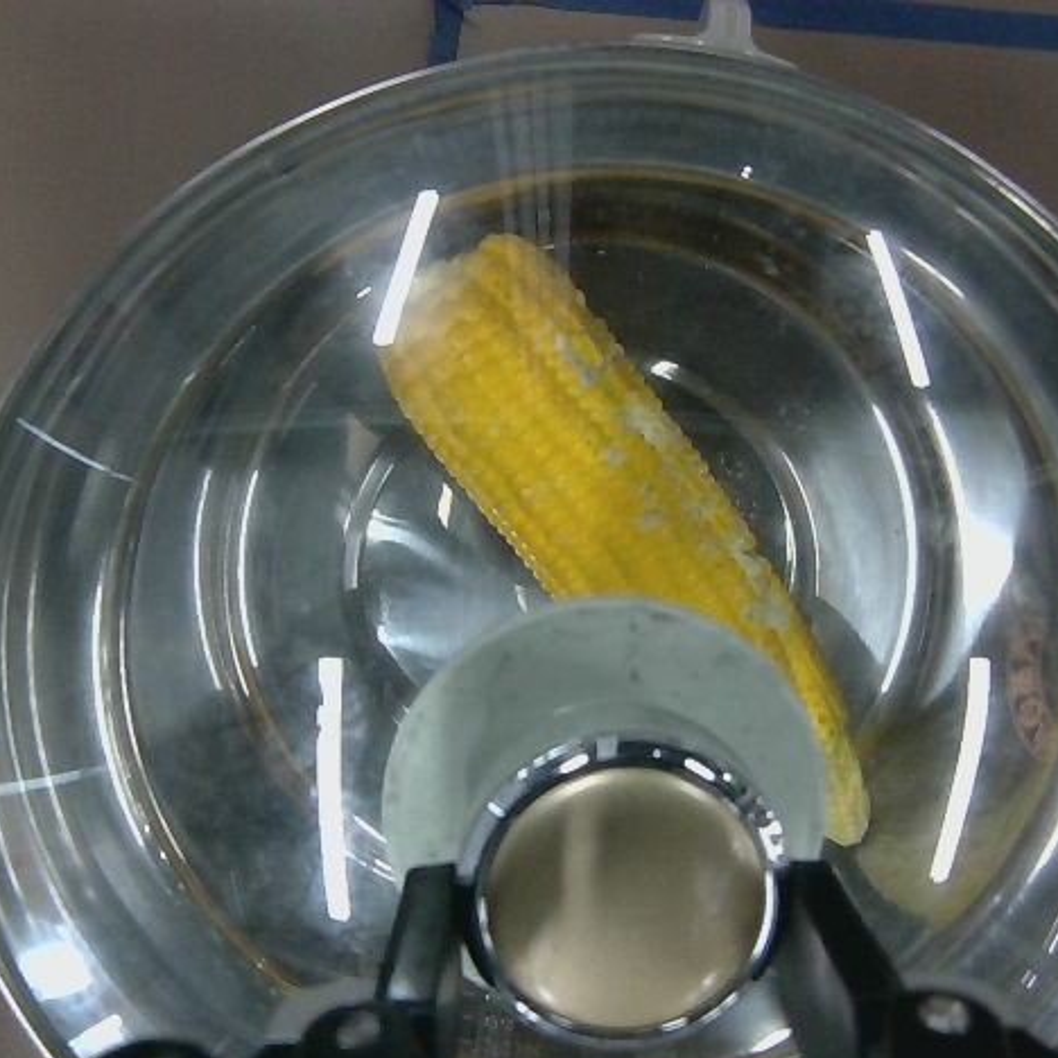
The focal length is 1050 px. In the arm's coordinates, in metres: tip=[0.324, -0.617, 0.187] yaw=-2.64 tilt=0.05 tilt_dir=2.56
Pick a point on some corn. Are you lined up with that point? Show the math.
Corn: at (514, 383)
Where the gripper would land: (617, 921)
Error right in the picture ≈ -0.014 m
Error up in the picture ≈ 0.081 m
Picture right, in the arm's axes = (cos(yaw), sin(yaw)) = (cos(-2.64), sin(-2.64)) = (-0.877, -0.481)
Picture up, in the arm's axes = (-sin(yaw), cos(yaw)) = (0.481, -0.877)
Move = error right × picture right + error up × picture up = -0.014 × (-0.877, -0.481) + 0.081 × (0.481, -0.877) = (0.051, -0.064) m
Target = tip + move = (0.324, -0.617) + (0.051, -0.064) = (0.375, -0.681) m
Distance to move = √(0.051² + (-0.064)²) = 0.082 m
Lined up (within 0.02 m)? 0.082 ≥ 0.02, so no
